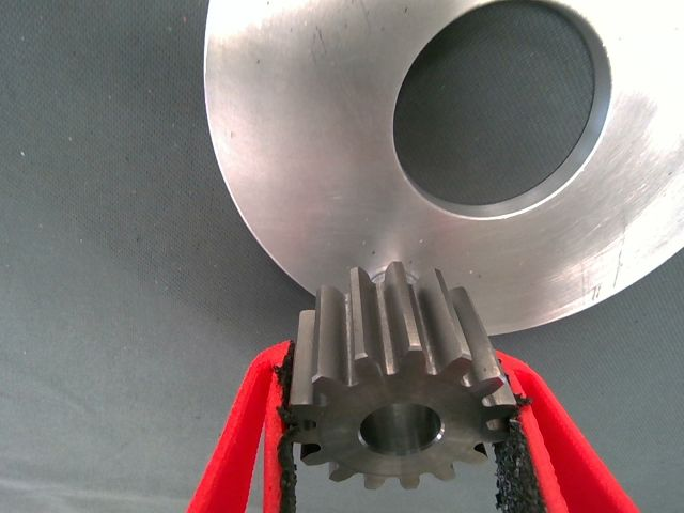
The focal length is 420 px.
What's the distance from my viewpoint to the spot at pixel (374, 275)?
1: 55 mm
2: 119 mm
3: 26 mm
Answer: 2
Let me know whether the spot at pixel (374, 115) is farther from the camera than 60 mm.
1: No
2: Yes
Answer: 2
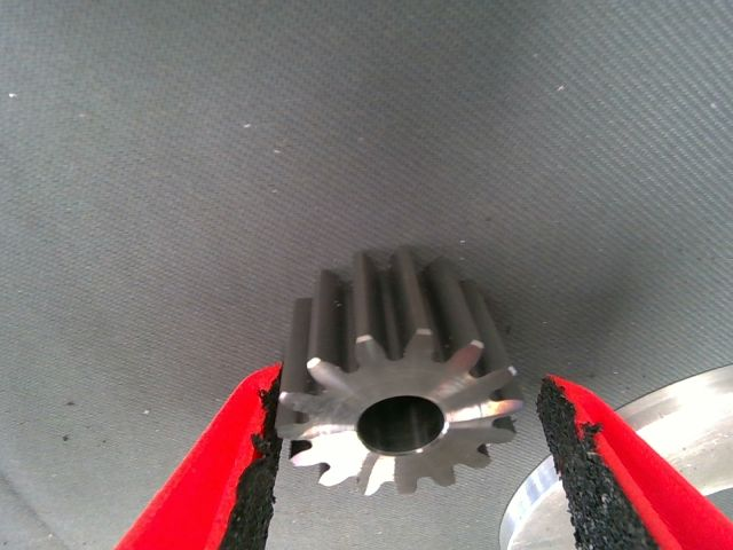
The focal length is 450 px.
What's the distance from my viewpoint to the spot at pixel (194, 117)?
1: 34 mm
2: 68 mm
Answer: 2
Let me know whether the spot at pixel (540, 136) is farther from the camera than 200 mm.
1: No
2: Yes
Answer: 1
